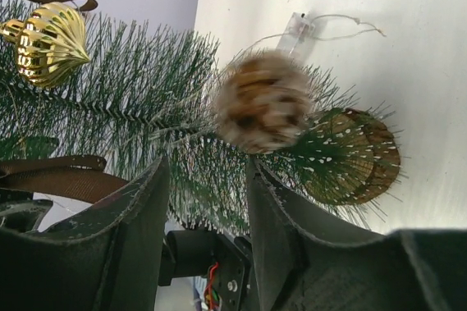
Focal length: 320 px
Query: Determine whether the gold ribbed ornament at (49, 41) is narrower than 8 cm.
Result: yes
Query: please estimate depth for the gold ribbed ornament at (49, 41)
Use centimeters. Digits only.
Result: 13.9
